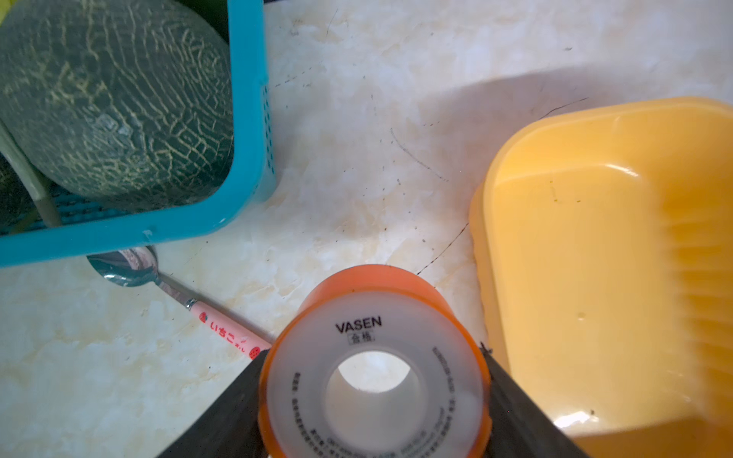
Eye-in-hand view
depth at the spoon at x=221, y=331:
7.6 in
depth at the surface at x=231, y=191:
4.2 in
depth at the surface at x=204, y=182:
5.5 in
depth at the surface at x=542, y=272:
7.4 in
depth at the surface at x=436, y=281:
7.7 in
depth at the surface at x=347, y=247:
8.0 in
